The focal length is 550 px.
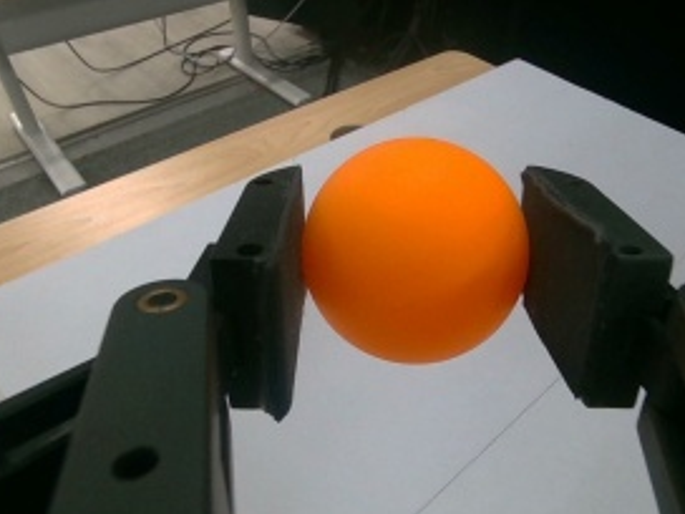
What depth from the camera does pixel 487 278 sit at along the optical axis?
95 mm

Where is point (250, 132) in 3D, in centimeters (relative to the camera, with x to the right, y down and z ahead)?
(-9.6, -13.1, 58.4)

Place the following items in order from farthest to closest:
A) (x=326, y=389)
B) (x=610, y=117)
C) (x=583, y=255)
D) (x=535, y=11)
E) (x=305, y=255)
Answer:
(x=535, y=11) > (x=610, y=117) > (x=326, y=389) > (x=305, y=255) > (x=583, y=255)

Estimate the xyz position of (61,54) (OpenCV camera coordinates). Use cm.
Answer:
(-111.2, -80.7, 224.0)

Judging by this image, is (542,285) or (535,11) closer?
(542,285)

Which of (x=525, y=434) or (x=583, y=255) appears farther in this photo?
(x=525, y=434)

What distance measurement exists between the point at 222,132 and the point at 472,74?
1.290 metres

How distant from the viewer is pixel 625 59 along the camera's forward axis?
3.951 ft

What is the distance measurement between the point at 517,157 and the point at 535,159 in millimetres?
17

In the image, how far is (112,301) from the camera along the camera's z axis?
0.387 metres

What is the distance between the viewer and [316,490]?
0.941 ft

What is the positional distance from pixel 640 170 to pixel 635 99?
0.869m

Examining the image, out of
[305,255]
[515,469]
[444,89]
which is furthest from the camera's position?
[444,89]

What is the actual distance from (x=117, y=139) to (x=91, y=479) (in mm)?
1918

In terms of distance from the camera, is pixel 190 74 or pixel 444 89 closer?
pixel 444 89

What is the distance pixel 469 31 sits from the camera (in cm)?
157.2

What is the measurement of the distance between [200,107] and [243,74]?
271 mm

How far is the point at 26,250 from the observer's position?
0.455 metres

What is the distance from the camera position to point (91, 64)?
2.174m

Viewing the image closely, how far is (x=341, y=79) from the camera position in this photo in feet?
6.850

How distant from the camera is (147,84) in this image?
2.067 meters

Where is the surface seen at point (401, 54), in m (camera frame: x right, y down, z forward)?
(0.186, -0.629, 1.687)

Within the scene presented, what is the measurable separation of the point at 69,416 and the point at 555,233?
0.081m
